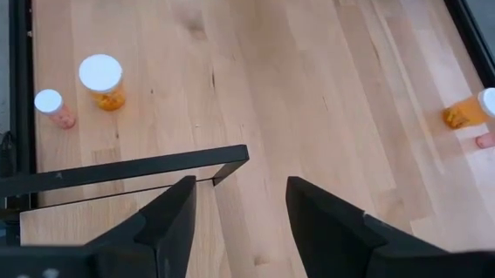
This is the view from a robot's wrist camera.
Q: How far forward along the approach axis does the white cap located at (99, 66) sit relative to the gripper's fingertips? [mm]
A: around 230mm
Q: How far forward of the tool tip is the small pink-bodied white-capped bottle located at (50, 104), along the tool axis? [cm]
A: around 19.9cm
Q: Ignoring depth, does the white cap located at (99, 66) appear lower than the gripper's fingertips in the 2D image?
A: no
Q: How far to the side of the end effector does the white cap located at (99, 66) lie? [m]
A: 0.140m left
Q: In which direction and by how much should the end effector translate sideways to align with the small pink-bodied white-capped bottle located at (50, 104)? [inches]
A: 7.3in left
